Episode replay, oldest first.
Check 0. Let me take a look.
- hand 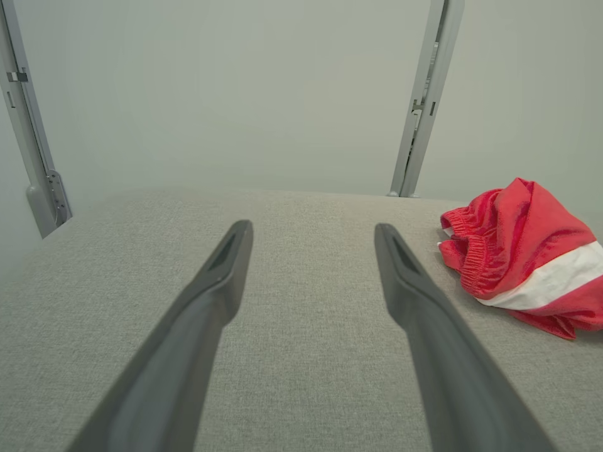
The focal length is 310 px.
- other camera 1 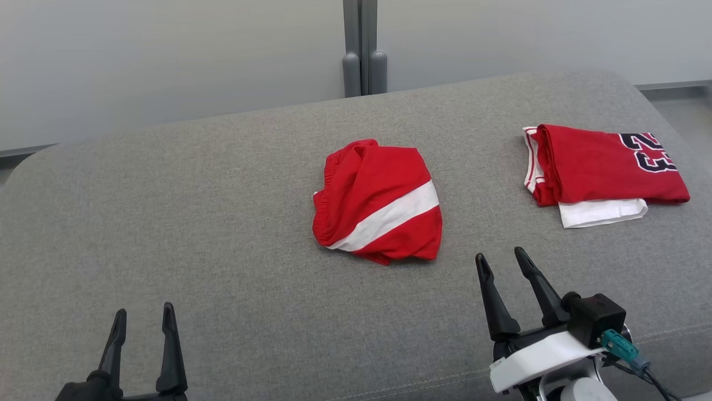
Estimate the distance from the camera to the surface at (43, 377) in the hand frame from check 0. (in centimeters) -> approx. 21.6 cm
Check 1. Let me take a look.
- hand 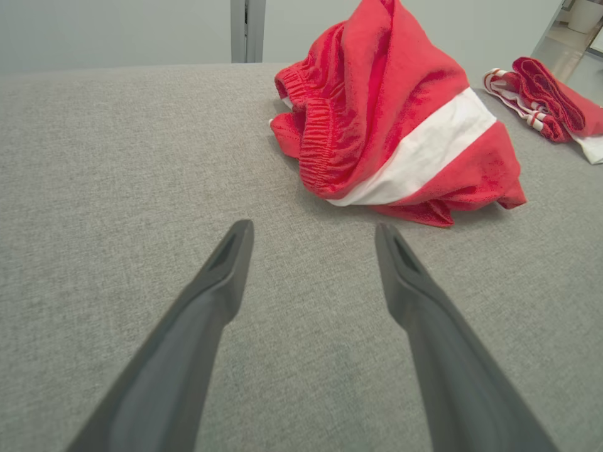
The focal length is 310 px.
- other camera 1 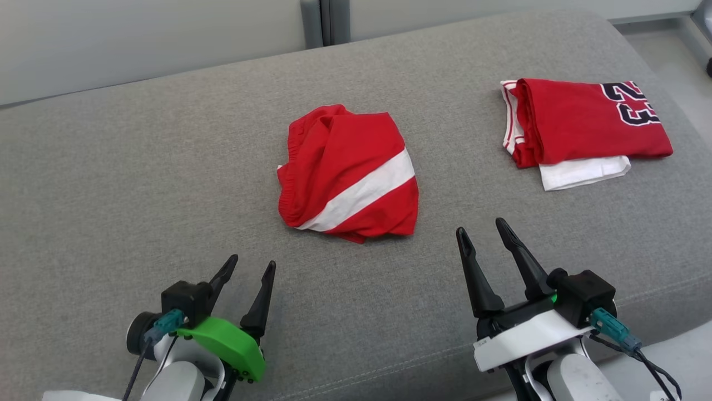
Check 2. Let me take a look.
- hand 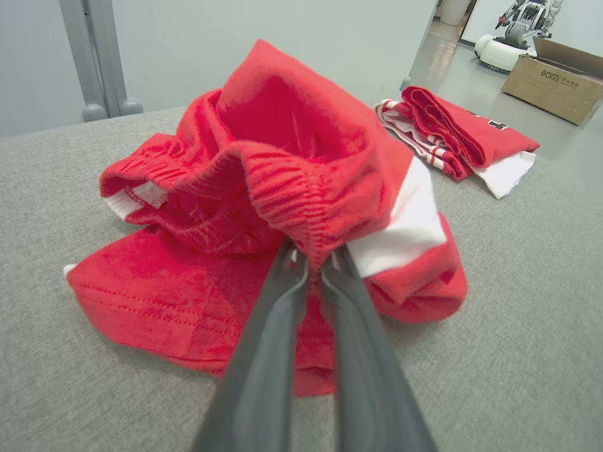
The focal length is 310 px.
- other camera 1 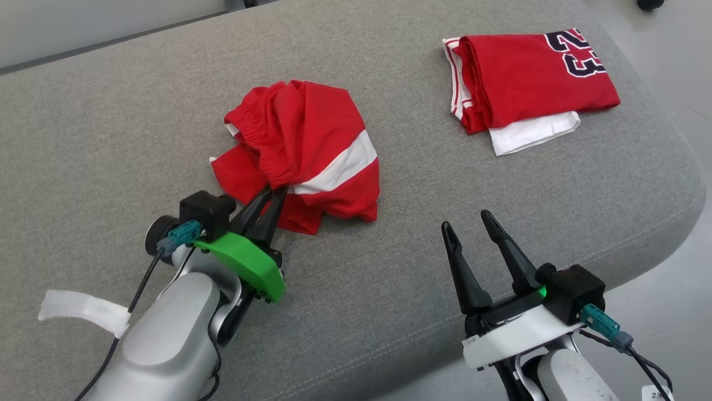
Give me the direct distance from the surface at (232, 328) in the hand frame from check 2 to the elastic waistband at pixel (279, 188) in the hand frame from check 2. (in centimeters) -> approx. 7.7 cm
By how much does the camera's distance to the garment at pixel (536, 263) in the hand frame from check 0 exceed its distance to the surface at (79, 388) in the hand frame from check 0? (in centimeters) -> approx. 7.1 cm
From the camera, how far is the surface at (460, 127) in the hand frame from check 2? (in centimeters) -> approx. 31.6 cm
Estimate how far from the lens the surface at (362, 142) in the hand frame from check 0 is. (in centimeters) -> approx. 82.5 cm
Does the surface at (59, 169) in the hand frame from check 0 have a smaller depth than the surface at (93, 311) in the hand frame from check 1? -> no
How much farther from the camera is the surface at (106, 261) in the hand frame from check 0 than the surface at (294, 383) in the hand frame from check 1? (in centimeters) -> 19.2 cm
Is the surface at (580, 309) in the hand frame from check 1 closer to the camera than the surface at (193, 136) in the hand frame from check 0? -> yes
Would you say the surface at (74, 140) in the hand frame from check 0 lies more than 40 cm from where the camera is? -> yes
